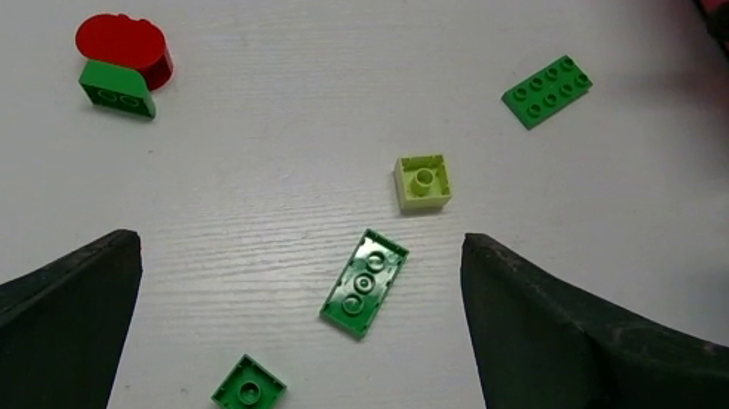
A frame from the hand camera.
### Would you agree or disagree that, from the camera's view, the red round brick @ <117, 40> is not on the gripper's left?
Disagree.

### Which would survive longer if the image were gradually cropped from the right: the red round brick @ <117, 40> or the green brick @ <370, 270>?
The red round brick.

